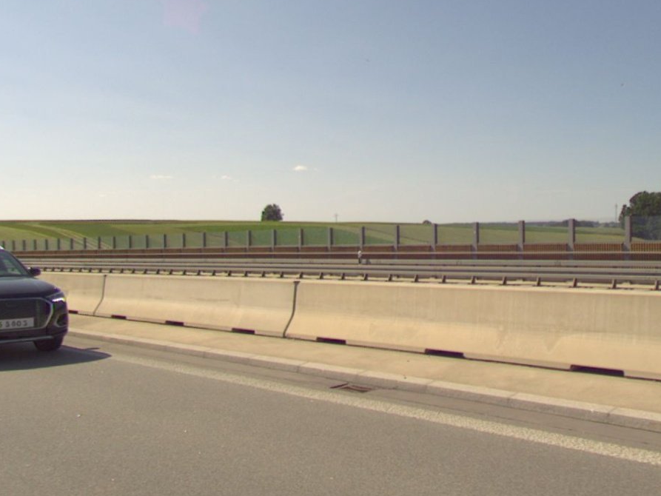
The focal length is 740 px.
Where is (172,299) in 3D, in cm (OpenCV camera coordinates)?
(-273, 88, 1343)

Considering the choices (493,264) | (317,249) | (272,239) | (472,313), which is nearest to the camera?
(472,313)

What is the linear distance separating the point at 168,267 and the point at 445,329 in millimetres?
35064

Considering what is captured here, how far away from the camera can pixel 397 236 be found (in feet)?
96.8

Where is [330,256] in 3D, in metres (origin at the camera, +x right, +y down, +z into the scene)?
(0.07, 0.35, 32.40)

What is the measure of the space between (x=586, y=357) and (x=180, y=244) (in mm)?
35904

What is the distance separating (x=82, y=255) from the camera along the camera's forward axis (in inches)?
1984

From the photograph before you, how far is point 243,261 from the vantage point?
37122 mm

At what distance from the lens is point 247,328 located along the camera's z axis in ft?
38.1

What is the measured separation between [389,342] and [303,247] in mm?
24929

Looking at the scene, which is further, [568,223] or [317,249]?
[317,249]

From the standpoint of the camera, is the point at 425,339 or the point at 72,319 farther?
the point at 72,319

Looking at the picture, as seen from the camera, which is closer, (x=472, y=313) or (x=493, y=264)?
(x=472, y=313)

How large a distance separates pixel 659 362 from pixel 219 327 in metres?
7.24

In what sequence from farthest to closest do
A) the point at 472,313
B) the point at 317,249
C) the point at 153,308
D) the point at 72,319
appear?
the point at 317,249 > the point at 72,319 > the point at 153,308 > the point at 472,313

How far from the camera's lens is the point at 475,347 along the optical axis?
8.34 meters

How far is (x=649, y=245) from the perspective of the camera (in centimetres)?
2156

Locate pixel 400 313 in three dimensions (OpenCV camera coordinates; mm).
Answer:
(904, 806, 9344)

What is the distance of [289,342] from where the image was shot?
1071 centimetres

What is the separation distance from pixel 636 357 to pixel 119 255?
1677 inches

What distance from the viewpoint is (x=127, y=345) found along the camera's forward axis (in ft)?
38.9

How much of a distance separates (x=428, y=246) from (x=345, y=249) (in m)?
4.46

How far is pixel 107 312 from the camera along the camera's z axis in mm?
15008
